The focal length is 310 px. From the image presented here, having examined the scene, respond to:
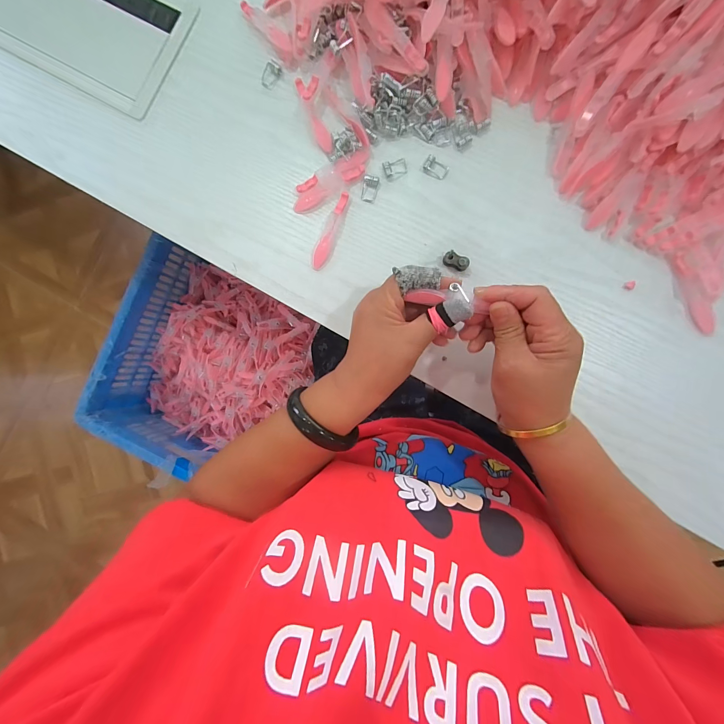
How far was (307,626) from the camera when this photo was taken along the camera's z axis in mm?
170

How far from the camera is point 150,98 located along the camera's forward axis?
341mm

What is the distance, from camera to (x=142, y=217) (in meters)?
0.330

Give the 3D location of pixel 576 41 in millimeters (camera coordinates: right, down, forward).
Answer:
(179, -268, 262)

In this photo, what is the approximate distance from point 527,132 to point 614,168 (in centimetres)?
8.3

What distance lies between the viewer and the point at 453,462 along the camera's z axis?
34.2cm

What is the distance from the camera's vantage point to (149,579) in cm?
18.5

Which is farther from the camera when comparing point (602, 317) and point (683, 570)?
point (602, 317)

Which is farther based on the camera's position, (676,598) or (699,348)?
(699,348)

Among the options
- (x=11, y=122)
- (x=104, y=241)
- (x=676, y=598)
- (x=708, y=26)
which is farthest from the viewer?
(x=104, y=241)

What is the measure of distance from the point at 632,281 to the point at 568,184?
105 millimetres

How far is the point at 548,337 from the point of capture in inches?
8.39

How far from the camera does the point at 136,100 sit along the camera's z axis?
0.341m

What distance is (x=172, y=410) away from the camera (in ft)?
2.704

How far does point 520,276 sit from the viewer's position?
0.959ft

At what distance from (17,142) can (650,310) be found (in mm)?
687

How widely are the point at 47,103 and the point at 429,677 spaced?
0.622 m

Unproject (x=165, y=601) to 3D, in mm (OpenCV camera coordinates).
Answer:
(-107, 130, 171)

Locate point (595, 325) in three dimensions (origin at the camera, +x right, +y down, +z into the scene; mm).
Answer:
(214, -33, 287)

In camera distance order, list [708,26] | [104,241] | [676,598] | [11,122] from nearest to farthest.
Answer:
[676,598], [708,26], [11,122], [104,241]

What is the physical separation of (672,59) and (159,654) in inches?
20.23

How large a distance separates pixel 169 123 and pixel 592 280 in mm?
460

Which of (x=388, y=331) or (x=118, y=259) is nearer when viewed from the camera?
(x=388, y=331)
